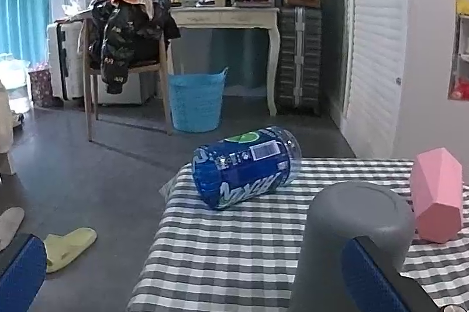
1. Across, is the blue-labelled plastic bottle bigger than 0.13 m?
No
